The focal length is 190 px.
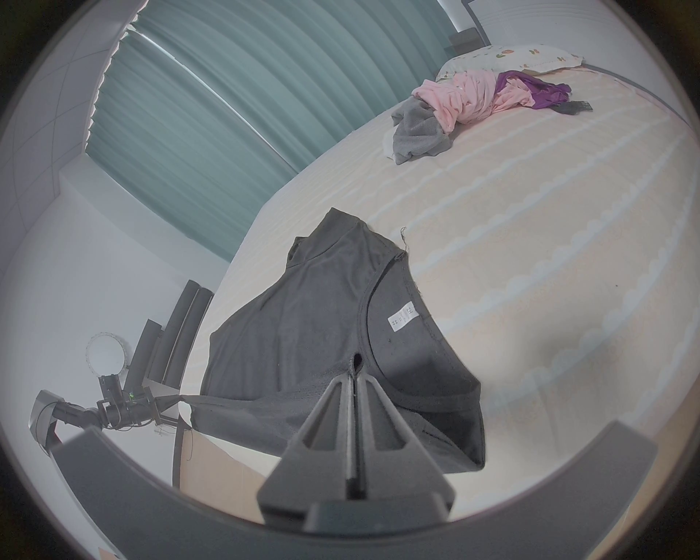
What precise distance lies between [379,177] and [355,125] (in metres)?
1.19

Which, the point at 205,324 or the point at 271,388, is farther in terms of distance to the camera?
the point at 205,324

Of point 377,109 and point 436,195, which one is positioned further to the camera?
point 377,109

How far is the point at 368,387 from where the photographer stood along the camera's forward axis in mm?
77

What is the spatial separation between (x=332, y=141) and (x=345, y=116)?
0.22m

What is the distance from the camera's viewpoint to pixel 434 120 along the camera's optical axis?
11.44 inches

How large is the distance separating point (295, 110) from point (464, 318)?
1.63 metres

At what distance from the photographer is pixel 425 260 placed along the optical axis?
0.698 feet

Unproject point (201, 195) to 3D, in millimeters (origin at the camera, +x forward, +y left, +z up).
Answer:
(1560, 1552, 881)

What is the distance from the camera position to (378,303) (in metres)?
0.22

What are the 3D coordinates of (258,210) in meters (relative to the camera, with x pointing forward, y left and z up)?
(1.760, 0.937, 0.710)

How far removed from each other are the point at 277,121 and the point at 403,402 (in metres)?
1.71

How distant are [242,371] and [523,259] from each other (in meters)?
0.45

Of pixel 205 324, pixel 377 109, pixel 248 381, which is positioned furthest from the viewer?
pixel 377 109

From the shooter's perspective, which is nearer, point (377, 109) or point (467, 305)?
point (467, 305)

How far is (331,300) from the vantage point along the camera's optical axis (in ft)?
0.87

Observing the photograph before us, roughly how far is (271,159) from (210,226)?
3.845 ft

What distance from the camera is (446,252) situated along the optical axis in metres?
0.20

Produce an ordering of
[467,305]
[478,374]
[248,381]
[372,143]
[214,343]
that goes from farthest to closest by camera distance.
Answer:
1. [372,143]
2. [214,343]
3. [248,381]
4. [467,305]
5. [478,374]

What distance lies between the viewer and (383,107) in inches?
41.74

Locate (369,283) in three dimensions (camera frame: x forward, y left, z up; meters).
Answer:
(0.238, -0.025, -0.005)

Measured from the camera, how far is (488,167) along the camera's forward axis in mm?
216

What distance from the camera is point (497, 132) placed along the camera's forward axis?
0.782ft
